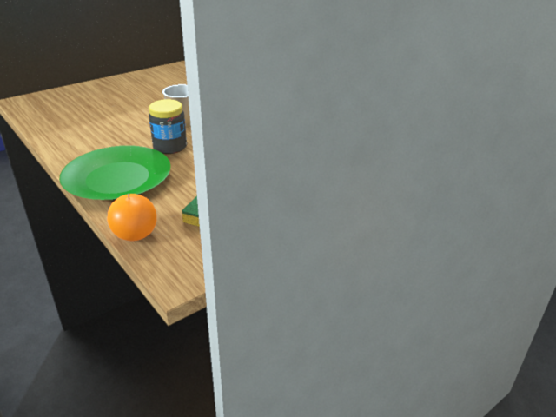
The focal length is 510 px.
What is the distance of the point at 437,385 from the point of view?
3.908ft

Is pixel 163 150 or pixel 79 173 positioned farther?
pixel 163 150

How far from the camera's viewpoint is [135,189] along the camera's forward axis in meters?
1.025

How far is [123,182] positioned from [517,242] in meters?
0.833

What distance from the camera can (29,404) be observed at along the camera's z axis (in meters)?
1.656

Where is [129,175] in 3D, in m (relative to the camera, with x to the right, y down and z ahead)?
(-0.313, -0.069, 1.078)

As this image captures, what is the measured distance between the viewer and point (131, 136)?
1.237 metres

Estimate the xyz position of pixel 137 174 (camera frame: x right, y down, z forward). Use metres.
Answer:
(-0.297, -0.073, 1.084)

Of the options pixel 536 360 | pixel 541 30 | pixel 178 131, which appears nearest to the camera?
pixel 541 30

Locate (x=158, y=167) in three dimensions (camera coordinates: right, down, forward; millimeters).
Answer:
(-255, -88, 1094)

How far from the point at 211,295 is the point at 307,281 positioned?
14.5cm

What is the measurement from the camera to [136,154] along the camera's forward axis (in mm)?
1139

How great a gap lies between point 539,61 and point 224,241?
570 mm

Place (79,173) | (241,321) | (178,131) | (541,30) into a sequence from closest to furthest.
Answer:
(241,321)
(541,30)
(79,173)
(178,131)

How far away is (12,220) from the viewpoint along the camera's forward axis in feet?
8.165

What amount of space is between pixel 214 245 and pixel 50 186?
1284 millimetres

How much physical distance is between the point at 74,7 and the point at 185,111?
497 millimetres

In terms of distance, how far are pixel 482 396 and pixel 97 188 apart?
1235 mm

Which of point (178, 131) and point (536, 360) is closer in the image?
point (178, 131)

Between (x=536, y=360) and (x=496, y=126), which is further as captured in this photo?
(x=536, y=360)

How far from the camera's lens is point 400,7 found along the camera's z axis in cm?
52.8

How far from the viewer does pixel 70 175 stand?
1.057 metres

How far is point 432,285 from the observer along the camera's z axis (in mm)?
906
